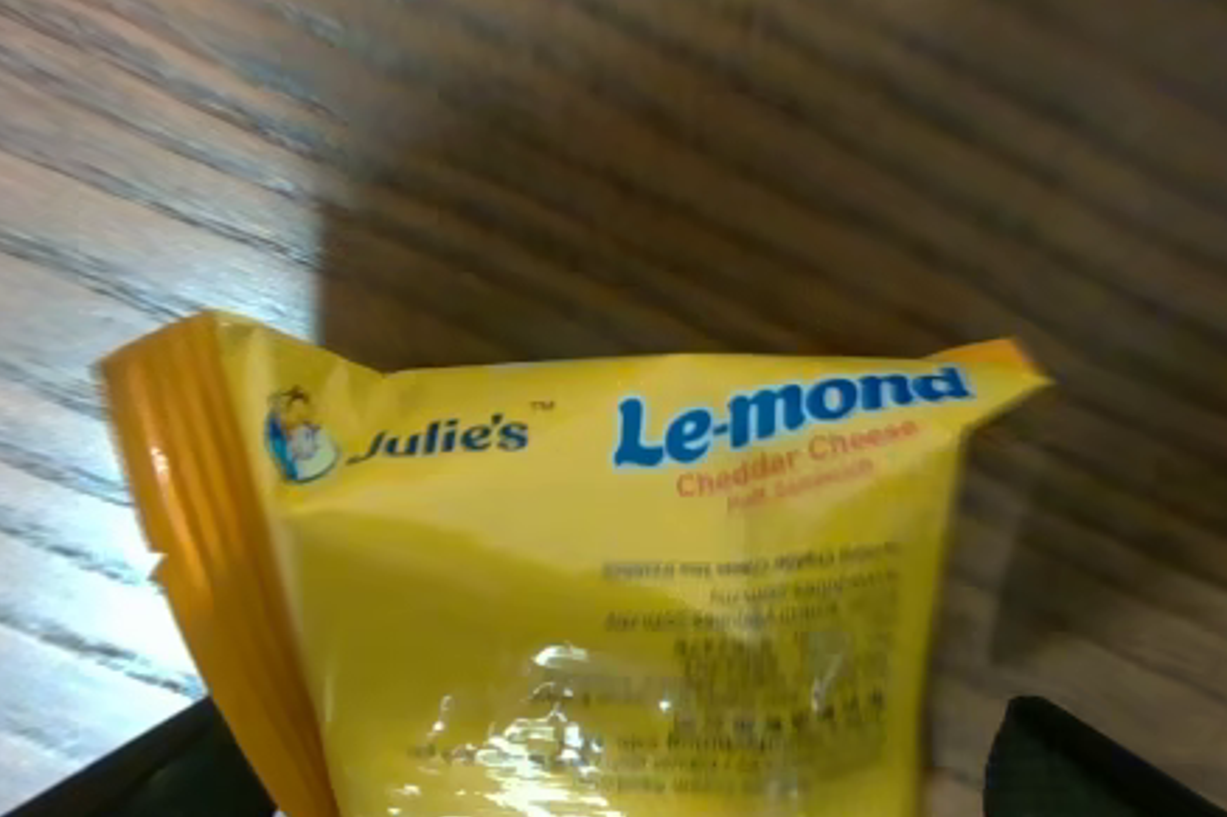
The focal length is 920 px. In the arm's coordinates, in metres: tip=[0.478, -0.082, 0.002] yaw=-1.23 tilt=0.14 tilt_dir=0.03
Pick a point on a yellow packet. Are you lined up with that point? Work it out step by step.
Yellow packet: at (551, 582)
Going straight down, the gripper lands at: (614, 742)
Offset right in the picture ~ -0.006 m
Offset up in the picture ~ 0.025 m
Picture right, in the arm's axes = (cos(yaw), sin(yaw)) = (cos(-1.23), sin(-1.23)) = (0.334, -0.942)
Picture up, in the arm's axes = (-sin(yaw), cos(yaw)) = (0.942, 0.334)
Move = offset right * picture right + offset up * picture up = -0.006 * (0.334, -0.942) + 0.025 * (0.942, 0.334) = (0.022, 0.014) m
Goal = tip + move = (0.478, -0.082) + (0.022, 0.014) = (0.500, -0.068) m
Length of the move = sqrt(0.022**2 + 0.014**2) = 0.026 m
Lined up (within 0.02 m)? 0.026 >= 0.02, so no
